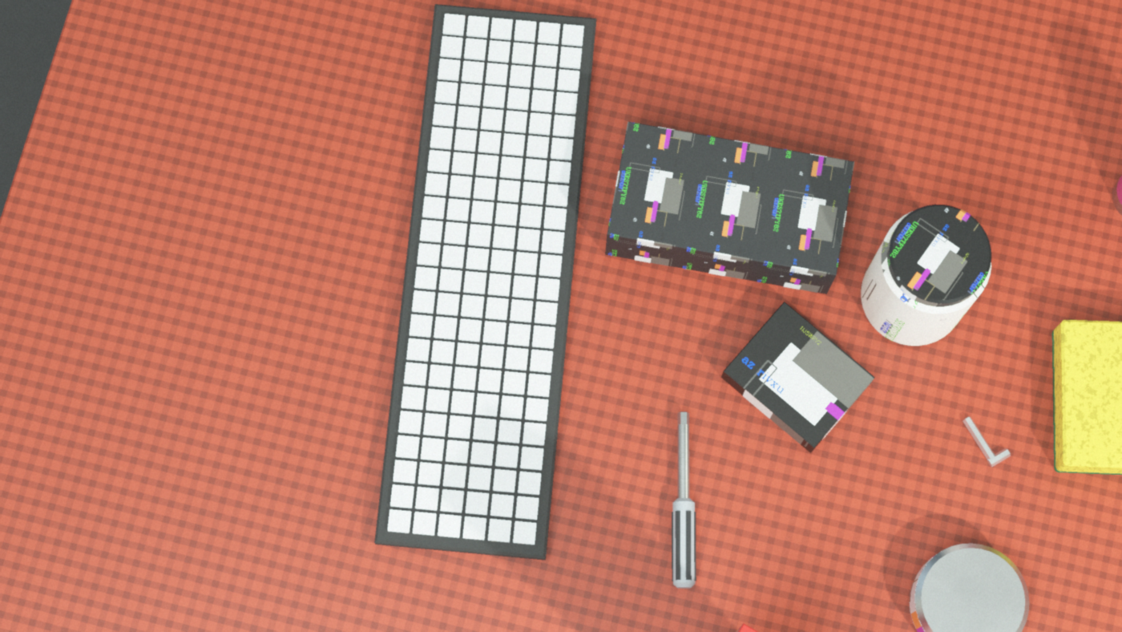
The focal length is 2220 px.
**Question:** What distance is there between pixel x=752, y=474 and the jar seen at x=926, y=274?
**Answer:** 0.22 meters.

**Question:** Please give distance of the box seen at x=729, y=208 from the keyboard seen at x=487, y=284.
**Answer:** 0.20 meters.

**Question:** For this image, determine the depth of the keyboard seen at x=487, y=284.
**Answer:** 1.72 meters.

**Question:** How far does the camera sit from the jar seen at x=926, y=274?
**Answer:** 1.60 meters.

